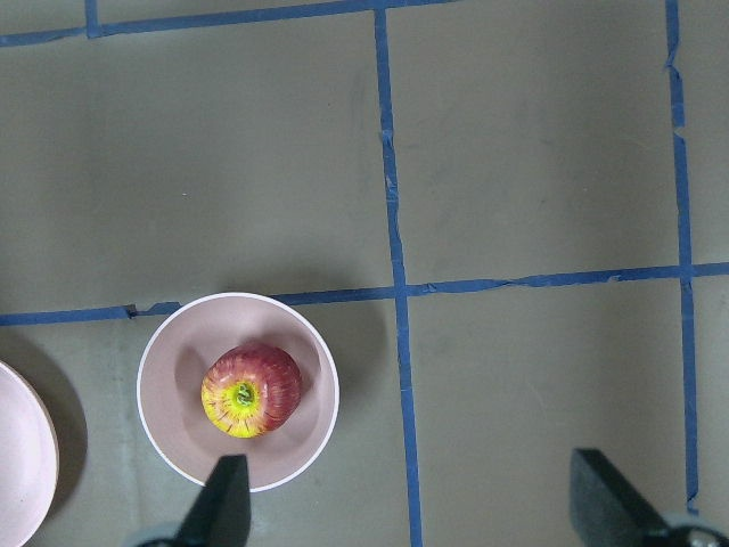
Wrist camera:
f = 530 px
how far do the fingers have to go forward to get to the apple
Report lengths in inches. Tell me briefly. -> About 8.9 in.
Is the apple to the gripper's left or to its right? Tell me briefly. -> Left, as far as I can tell.
